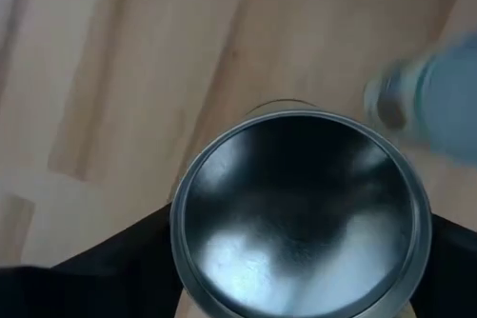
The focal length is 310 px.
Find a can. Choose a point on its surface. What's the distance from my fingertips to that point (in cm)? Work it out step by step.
Where the fingertips would meet: pixel (293, 214), depth ~ 11.0 cm
Can: pixel (302, 223), depth ~ 8.4 cm
Ahead = object depth - fingertip depth = 8.4 - 11.0 = -2.6 cm
Right of the fingertips ~ 0.0 cm
Down from the fingertips ~ -0.2 cm
Straight-line distance = sqrt(ahead**2 + right**2 + down**2) = sqrt((-2.6)**2 + 0.0**2 + (-0.2)**2) = 2.6 cm
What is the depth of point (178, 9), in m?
0.213
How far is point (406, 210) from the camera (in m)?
0.082
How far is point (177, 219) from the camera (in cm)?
8.1
